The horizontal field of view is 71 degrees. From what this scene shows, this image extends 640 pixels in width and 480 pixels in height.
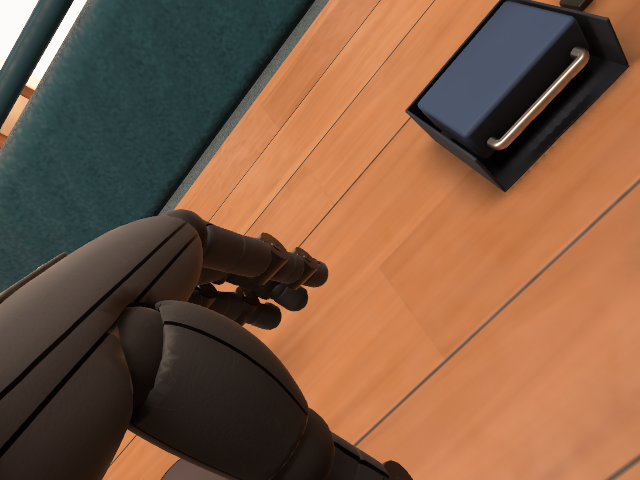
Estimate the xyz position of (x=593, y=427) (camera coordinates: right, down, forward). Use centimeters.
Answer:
(19.1, 13.1, 31.1)

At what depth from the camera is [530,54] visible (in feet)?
1.274

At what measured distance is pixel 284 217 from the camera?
2.295 feet

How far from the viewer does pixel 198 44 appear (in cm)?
159.9

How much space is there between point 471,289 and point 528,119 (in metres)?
0.161

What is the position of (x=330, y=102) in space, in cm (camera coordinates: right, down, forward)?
(1.7, -22.8, 74.1)

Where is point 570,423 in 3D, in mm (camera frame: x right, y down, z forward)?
(181, 132, 322)

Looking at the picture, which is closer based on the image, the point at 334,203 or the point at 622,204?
the point at 622,204

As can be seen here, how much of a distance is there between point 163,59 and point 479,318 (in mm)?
1550

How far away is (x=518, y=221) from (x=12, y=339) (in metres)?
0.420

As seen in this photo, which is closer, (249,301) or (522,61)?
(249,301)

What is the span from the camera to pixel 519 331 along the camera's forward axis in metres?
0.373

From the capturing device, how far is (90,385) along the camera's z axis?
0.208ft

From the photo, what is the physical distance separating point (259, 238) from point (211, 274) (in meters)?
0.021

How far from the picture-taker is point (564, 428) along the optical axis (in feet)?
1.060

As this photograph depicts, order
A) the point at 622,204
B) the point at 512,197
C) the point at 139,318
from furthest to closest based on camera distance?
the point at 512,197
the point at 622,204
the point at 139,318

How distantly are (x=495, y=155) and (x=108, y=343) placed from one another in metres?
0.456

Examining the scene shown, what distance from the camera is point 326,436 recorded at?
0.093m

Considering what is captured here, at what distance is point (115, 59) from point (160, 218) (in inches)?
66.55

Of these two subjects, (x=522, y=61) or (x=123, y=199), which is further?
(x=123, y=199)

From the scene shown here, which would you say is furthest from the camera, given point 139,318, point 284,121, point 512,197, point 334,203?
point 284,121

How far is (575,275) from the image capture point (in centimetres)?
36.0

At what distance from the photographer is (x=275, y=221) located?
713 mm
